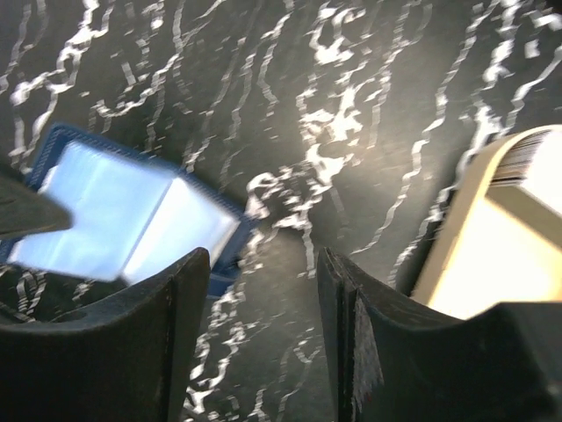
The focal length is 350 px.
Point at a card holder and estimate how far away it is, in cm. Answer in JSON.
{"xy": [141, 211], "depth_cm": 24.2}
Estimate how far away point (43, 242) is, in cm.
22.6
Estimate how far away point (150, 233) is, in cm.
25.0
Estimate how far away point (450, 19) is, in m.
0.243
